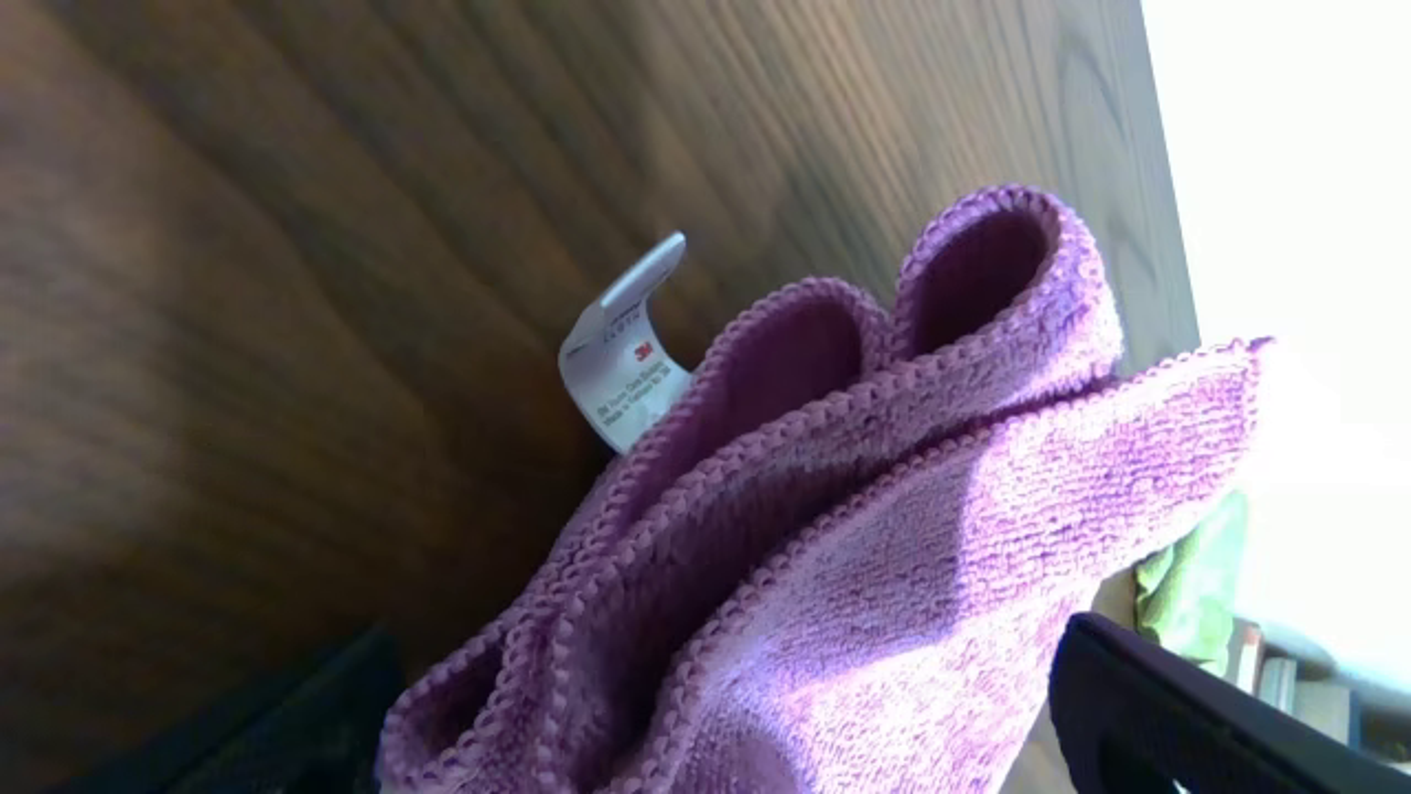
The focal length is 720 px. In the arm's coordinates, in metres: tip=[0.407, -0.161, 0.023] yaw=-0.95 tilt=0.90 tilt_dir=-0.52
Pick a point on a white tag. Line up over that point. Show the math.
White tag: at (625, 378)
Spot straight below the gripper: (704, 652)
Error right in the image ≈ 0.017 m, ignoring height (the point only appears left of the landing spot because of the viewpoint)
Error up in the image ≈ 0.032 m
Image right, in the arm's axes = (cos(yaw), sin(yaw)) = (cos(-0.95), sin(-0.95)) = (0.582, -0.813)
Image up, in the arm's axes = (-sin(yaw), cos(yaw)) = (0.813, 0.582)
Move = error right * image right + error up * image up = 0.017 * (0.582, -0.813) + 0.032 * (0.813, 0.582) = (0.036, 0.005) m
Target = tip + move = (0.407, -0.161) + (0.036, 0.005) = (0.443, -0.156) m
Length of the move = sqrt(0.036^2 + 0.005^2) = 0.036 m
Lined up already (within 0.02 m)? 0.036 >= 0.02, so no
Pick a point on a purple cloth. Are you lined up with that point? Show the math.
Purple cloth: at (938, 559)
Spot straight below the gripper: (704, 652)
Error right in the image ≈ 0.040 m
Error up in the image ≈ 0.006 m
Image right, in the arm's axes = (cos(yaw), sin(yaw)) = (cos(-0.95), sin(-0.95)) = (0.582, -0.813)
Image up, in the arm's axes = (-sin(yaw), cos(yaw)) = (0.813, 0.582)
Move = error right * image right + error up * image up = 0.040 * (0.582, -0.813) + 0.006 * (0.813, 0.582) = (0.028, -0.029) m
Target = tip + move = (0.407, -0.161) + (0.028, -0.029) = (0.435, -0.190) m
Length of the move = sqrt(0.028^2 + (-0.029)^2) = 0.040 m
Lined up (within 0.02 m)? 0.040 >= 0.02, so no
